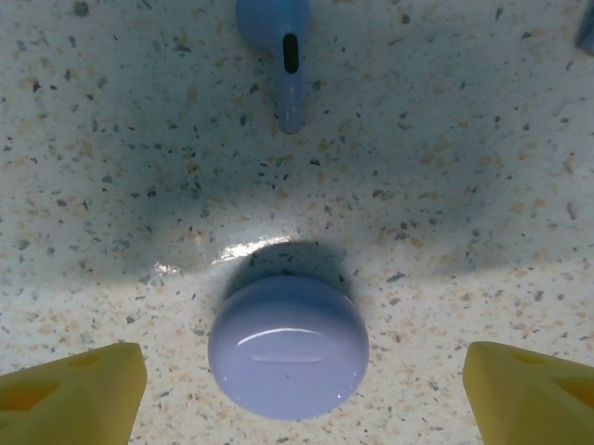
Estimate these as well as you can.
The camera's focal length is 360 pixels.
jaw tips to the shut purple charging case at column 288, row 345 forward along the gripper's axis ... 8 millimeters
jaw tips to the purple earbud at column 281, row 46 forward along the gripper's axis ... 17 millimeters
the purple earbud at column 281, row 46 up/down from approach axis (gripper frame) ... up by 72 millimeters
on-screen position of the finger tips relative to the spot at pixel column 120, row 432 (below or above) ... above
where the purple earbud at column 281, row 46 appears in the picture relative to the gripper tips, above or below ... above
